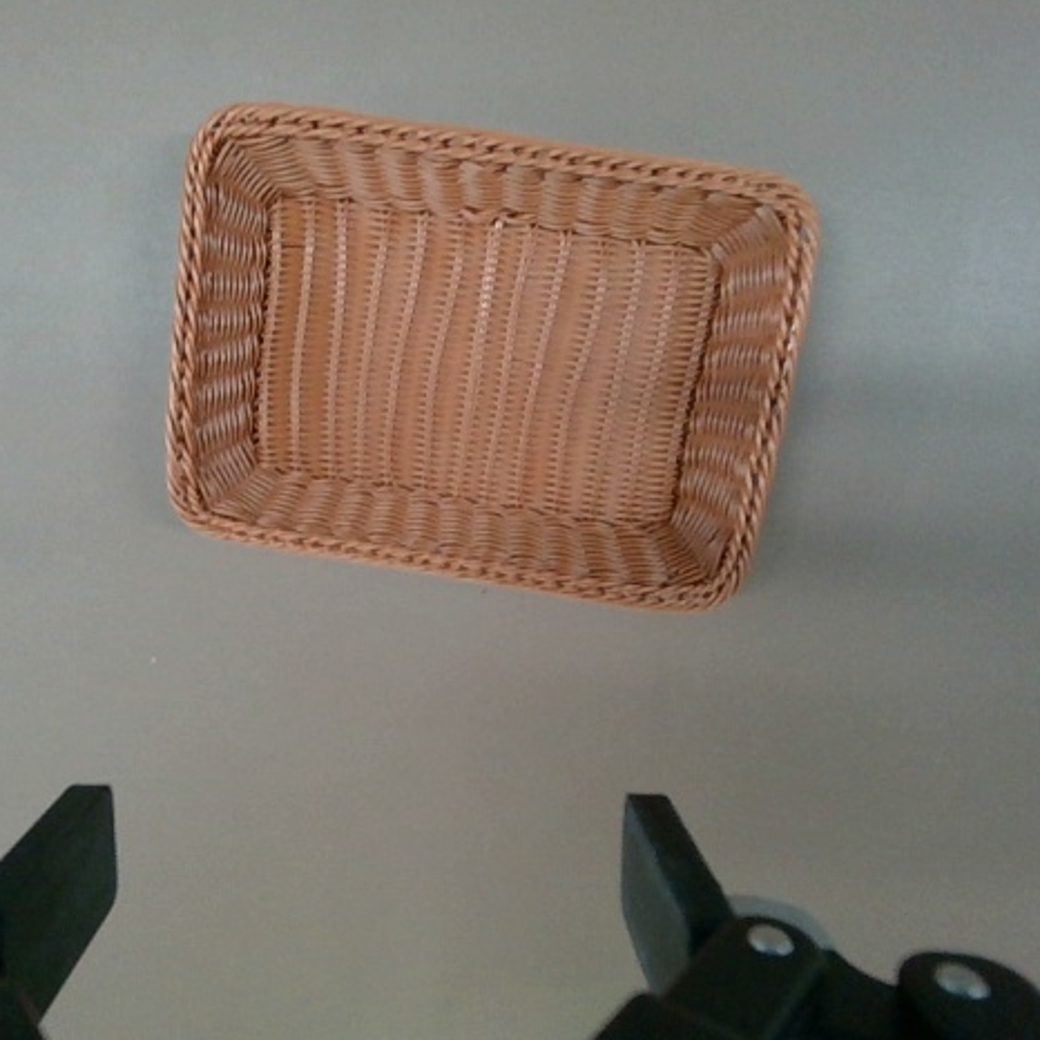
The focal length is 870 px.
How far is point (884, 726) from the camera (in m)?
0.57
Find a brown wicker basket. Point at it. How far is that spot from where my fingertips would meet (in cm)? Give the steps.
Where the fingertips would meet: pixel (370, 841), depth ≈ 16.4 cm
Brown wicker basket: pixel (489, 358), depth ≈ 53.8 cm
Forward = object depth − fingertip depth = 53.8 − 16.4 = 37.4 cm
Right of the fingertips ≈ 5.1 cm
Down from the fingertips ≈ -15.9 cm
Distance = √(forward² + right² + down²) = √(37.4² + 5.1² + (-15.9)²) = 41.0 cm
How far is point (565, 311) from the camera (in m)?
0.53
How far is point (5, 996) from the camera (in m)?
0.09
